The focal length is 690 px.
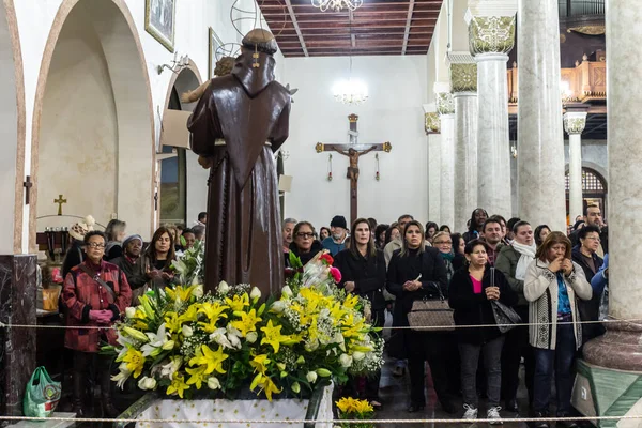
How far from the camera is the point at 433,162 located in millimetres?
20594

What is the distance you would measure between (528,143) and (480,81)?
367 cm

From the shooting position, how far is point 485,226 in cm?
668

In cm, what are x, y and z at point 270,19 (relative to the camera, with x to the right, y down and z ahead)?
(-135, -517, 1827)

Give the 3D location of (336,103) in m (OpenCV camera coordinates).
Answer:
(0.49, -3.52, 21.81)

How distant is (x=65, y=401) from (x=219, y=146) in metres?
3.70

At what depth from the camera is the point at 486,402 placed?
239 inches

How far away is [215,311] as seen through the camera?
317cm

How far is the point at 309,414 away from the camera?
9.61 ft

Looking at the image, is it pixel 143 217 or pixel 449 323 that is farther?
pixel 143 217

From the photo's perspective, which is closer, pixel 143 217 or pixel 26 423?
pixel 26 423

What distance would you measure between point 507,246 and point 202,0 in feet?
29.0

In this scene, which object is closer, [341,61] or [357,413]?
[357,413]

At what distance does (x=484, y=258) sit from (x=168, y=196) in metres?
9.87

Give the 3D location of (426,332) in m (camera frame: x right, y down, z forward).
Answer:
(0.90, 1.01, 5.86)

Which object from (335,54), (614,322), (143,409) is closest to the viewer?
(143,409)

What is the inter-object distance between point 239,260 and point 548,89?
5420 millimetres

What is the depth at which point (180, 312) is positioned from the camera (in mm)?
3344

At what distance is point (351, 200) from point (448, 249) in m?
14.0

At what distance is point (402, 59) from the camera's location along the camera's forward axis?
21.7 m

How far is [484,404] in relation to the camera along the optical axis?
602 cm

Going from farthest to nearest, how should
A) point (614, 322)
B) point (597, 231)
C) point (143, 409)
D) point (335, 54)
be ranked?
point (335, 54) > point (597, 231) > point (614, 322) > point (143, 409)

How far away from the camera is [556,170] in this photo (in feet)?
25.3
